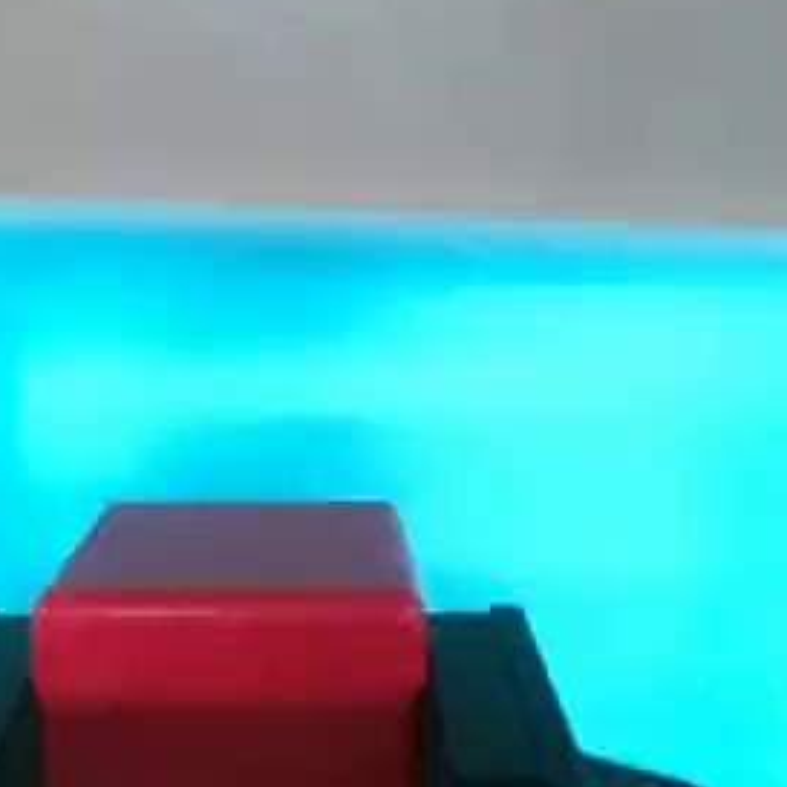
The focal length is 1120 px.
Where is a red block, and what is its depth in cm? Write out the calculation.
Pixel: (229, 719)
Edge pixels: (38, 735), (416, 735)
Apparent size = 416 - 38 = 378 px
Real size ~ 4.2 cm
Distance = focal length * real size / apparent size = 1120 * 4.2 / 378 = 12.4 cm
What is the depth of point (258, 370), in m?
0.33
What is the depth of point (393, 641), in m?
0.12
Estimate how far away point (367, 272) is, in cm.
32.8
